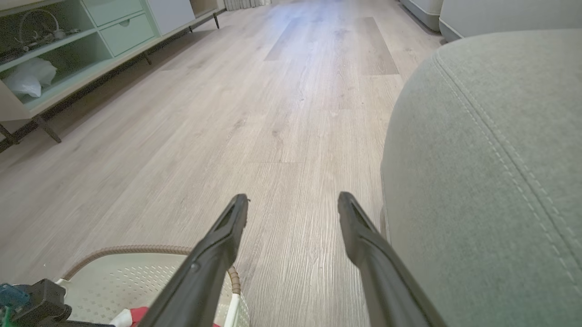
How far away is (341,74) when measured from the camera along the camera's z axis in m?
1.085

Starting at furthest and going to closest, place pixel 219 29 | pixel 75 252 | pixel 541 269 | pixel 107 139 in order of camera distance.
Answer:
pixel 219 29
pixel 107 139
pixel 75 252
pixel 541 269

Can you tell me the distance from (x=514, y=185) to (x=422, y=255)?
97 mm

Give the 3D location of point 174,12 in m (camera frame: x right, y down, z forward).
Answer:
(-0.831, -1.077, 1.581)

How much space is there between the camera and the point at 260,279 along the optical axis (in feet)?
1.455

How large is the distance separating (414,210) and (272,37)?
186.4 centimetres

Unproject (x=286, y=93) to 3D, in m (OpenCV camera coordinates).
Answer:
(-0.017, -0.312, 1.016)

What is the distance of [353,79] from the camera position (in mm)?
1027

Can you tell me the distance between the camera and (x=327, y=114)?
2.766ft

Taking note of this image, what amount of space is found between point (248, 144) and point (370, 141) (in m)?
0.400

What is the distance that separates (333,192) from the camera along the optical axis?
1.878 feet

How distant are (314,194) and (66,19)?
1.484m

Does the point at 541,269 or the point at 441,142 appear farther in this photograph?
the point at 441,142

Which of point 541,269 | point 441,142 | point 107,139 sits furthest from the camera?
point 107,139

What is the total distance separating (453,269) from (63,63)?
5.756 feet

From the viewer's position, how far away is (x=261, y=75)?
121.4 centimetres

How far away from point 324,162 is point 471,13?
0.935m

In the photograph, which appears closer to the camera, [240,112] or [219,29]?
[240,112]

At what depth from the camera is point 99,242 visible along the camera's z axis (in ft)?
1.839

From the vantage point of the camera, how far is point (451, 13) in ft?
3.530

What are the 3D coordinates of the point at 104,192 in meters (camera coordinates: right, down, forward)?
(-0.581, 0.093, 0.694)

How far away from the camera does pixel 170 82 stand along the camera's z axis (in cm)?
132.1
